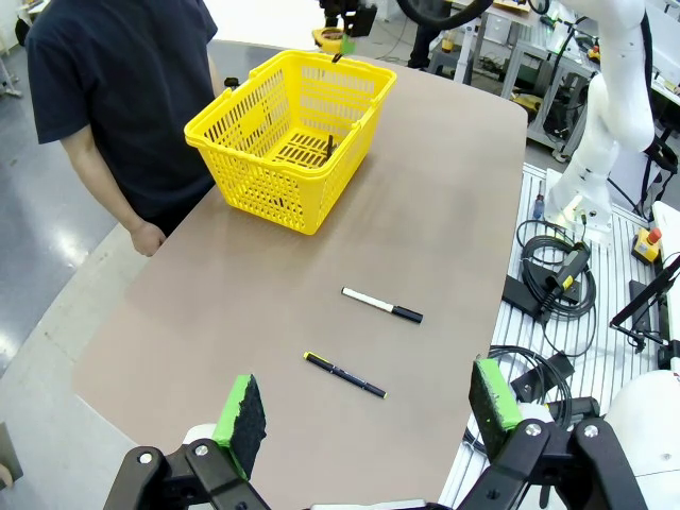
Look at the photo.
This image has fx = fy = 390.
The camera is separated from the pen at <346, 376> by 53.7 centimetres.
The image puts the marker at <383, 306> at a depth of 60.7 centimetres.
The estimated depth of point <575, 463> from the camera is 8.1 centimetres.
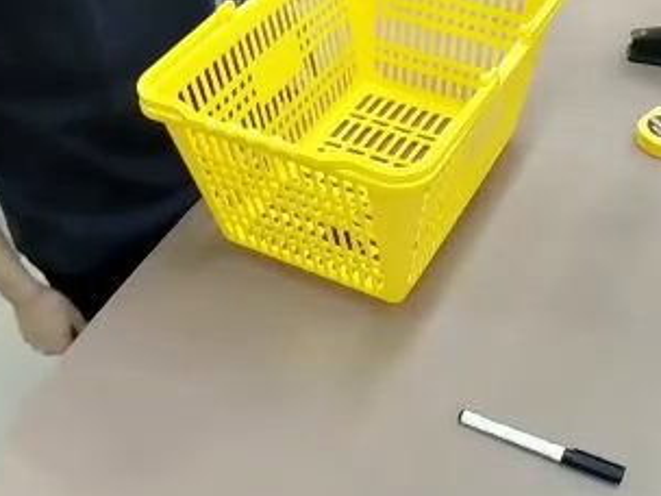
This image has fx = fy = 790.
The camera is separated from point <14, 333> by 188.6 centimetres.
The image puts the black-and-white marker at <540, 444> at a depth of 57.5 centimetres.
The estimated depth of point <651, 192> from the camera is 76.1 centimetres.
